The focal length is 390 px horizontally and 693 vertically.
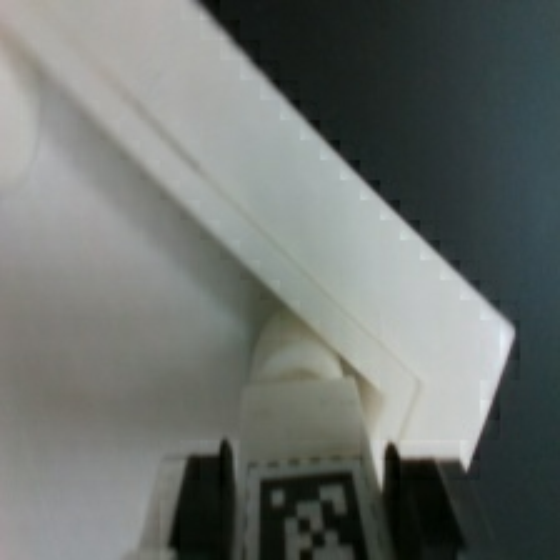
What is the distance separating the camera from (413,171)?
13.7cm

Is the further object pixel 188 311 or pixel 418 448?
pixel 188 311

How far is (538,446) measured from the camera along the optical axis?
0.491 ft

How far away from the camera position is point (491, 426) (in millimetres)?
148

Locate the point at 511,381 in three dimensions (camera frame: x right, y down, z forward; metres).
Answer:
(0.084, 0.022, 0.147)

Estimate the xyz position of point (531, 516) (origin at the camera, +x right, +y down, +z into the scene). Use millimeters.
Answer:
(96, 53, 153)

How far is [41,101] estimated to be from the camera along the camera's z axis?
0.13 m

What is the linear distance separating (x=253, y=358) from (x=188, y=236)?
1.29 inches

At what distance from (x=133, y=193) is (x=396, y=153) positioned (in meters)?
0.09

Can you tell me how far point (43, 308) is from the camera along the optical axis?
0.14m

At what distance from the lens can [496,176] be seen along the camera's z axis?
138 millimetres

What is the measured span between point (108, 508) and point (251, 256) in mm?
86

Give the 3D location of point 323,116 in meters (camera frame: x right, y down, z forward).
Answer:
(0.014, -0.031, 0.134)

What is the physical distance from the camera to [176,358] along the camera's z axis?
0.467 feet

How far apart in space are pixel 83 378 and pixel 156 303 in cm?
3.1

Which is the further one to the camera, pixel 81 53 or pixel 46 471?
pixel 46 471

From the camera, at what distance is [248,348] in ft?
0.47

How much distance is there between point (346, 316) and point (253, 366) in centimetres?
3.4

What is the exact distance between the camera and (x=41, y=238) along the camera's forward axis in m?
0.14

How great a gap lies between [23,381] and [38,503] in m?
0.03
